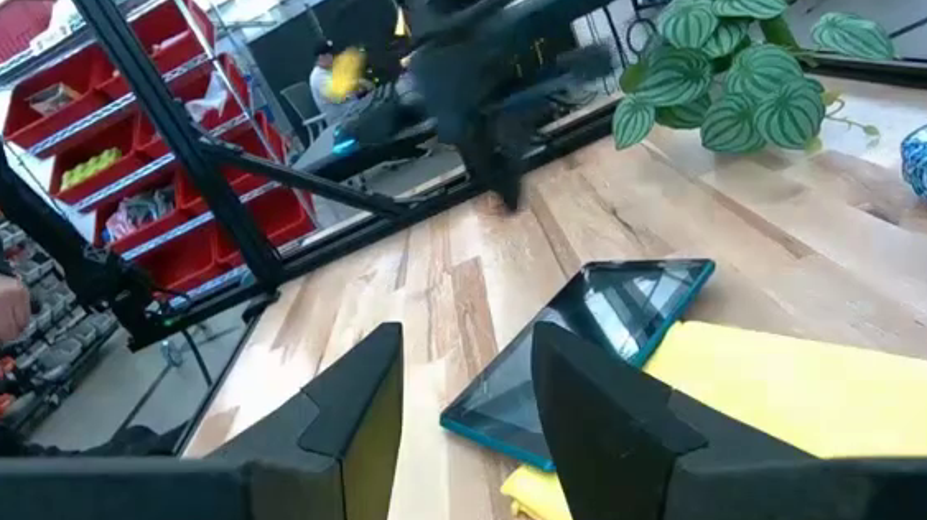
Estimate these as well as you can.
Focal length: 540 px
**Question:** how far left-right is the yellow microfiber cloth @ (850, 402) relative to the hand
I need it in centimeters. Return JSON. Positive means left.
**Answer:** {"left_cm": -19.0}

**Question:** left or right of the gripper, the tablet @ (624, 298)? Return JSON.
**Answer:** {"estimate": "right"}

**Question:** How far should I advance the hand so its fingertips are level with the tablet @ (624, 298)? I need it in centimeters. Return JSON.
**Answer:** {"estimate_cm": 26.1}

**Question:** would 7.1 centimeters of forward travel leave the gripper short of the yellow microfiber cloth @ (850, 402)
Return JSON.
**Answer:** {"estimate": true}

